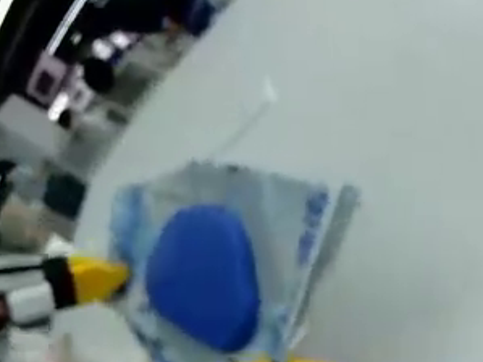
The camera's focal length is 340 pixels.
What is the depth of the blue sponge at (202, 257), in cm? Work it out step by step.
Physical size ~ 7.2 cm
Opposite edges: (202, 206), (202, 341)
Size in the image = 341 - 206 = 135 px
Distance from the camera = focal length * physical size / size in the image = 340 * 7.2 / 135 = 18.1 cm
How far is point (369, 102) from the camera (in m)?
0.247
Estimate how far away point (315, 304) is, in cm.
20.0
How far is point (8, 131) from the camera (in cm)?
373.3
